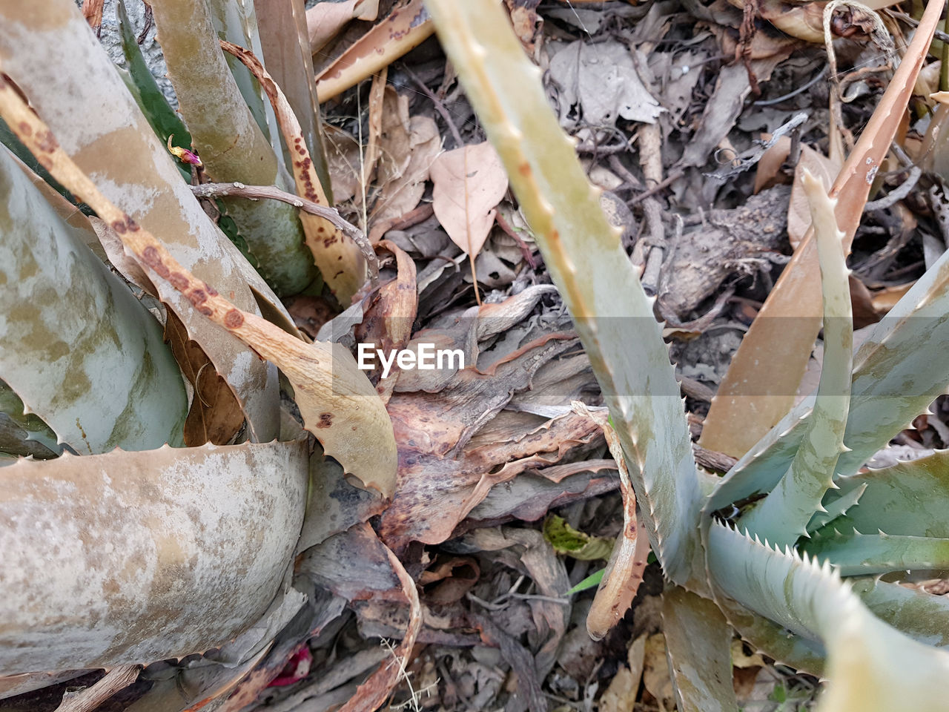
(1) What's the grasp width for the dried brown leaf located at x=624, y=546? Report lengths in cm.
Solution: 2.0 cm.
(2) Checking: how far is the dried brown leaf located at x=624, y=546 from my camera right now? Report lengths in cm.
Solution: 42.9 cm.
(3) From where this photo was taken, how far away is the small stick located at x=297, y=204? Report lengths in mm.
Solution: 462 mm.
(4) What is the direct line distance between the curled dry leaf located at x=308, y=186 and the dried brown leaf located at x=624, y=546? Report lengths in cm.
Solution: 32.6 cm.
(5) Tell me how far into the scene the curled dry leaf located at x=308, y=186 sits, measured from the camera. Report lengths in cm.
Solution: 52.1 cm.
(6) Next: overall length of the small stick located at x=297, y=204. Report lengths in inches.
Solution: 4.8 in.
